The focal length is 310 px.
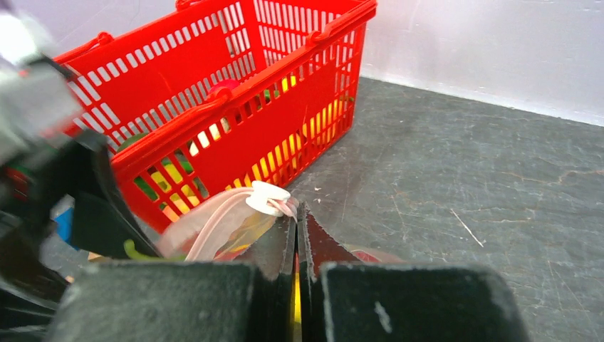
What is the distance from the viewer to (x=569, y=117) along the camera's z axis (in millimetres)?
564

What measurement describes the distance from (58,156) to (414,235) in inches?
16.27

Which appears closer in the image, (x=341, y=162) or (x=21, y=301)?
(x=21, y=301)

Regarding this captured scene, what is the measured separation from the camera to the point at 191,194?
0.377 m

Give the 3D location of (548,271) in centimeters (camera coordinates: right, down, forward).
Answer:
(31.0, 12.5, 38.1)

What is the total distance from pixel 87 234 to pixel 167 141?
0.100 metres

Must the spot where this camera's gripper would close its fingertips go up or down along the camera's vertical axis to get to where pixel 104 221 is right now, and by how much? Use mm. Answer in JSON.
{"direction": "down", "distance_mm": 20}

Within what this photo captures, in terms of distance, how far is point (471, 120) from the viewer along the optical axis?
1.927 ft

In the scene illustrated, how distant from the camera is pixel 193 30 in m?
0.577

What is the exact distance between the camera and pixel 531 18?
51.3cm

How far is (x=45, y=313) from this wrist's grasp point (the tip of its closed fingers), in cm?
15.8

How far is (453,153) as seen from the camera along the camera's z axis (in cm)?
53.7

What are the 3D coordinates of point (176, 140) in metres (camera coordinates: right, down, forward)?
(-0.118, -0.031, 0.293)

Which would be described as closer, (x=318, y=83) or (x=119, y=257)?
(x=119, y=257)

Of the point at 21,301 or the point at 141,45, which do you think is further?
the point at 141,45

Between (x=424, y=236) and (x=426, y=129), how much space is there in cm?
24.0

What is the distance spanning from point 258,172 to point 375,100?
0.358 meters

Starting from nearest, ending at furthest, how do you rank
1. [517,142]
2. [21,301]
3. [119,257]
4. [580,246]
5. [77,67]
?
[21,301]
[119,257]
[580,246]
[77,67]
[517,142]

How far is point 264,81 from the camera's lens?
34.4 centimetres

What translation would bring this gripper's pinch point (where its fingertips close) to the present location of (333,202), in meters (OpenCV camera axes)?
(0.055, 0.033, 0.350)

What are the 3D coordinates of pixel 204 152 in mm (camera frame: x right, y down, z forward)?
(-105, -22, 337)

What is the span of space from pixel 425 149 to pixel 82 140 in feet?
1.676

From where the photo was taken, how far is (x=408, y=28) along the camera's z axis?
2.095 feet

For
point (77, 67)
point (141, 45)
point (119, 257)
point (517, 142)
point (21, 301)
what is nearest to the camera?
point (21, 301)

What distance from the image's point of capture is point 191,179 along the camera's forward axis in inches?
13.40

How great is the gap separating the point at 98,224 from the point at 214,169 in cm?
15.1

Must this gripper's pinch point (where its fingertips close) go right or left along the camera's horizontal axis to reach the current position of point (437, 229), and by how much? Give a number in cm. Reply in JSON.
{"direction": "right", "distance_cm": 19.9}
